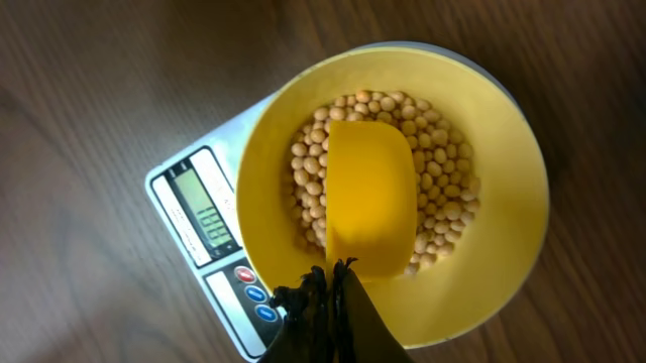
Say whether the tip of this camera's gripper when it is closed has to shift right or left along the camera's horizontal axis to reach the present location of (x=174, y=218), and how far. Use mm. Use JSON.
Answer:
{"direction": "left", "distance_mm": 96}

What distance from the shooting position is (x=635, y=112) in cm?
18.0

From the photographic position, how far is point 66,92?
231 millimetres

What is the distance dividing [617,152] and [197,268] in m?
0.265

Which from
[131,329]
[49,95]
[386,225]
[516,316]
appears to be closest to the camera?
[386,225]

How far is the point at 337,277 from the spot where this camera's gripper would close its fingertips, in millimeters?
14

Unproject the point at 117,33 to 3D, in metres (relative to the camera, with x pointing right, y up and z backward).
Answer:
(-0.136, 0.098, -0.219)

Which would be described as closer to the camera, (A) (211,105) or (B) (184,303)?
(A) (211,105)

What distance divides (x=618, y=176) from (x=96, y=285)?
0.363 meters

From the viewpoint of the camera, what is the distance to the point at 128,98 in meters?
0.224

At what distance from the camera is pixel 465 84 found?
122mm

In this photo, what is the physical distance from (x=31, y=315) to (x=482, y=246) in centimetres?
34.3

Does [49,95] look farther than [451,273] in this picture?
Yes

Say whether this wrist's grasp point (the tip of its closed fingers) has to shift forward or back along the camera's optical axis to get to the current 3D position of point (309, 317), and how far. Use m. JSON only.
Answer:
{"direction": "back", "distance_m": 0.023}

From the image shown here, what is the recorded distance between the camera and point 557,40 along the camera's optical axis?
0.592 ft

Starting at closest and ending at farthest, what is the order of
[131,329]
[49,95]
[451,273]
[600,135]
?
[451,273], [600,135], [49,95], [131,329]

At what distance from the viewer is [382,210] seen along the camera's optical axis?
0.108 m

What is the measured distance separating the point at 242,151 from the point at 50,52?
201 mm

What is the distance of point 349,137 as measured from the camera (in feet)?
0.385

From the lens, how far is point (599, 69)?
0.590 feet

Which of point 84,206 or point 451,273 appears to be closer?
point 451,273

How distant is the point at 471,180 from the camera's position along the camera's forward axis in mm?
154

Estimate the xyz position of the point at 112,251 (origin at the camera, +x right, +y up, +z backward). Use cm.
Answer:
(-15.7, -5.5, -24.6)

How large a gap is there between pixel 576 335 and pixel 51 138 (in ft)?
1.255

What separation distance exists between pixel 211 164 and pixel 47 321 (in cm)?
21.1

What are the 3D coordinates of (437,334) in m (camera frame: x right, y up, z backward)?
(0.048, -0.063, -0.132)

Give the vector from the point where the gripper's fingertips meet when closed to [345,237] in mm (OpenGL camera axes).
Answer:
(9, 16, -11)
